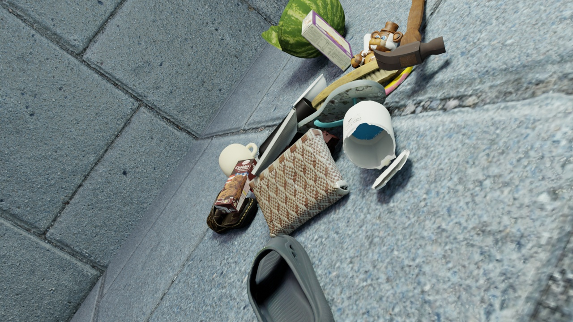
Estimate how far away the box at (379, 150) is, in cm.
59.8
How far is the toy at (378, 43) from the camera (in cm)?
82.9
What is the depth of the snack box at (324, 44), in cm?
106.1
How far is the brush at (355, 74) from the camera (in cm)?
78.1
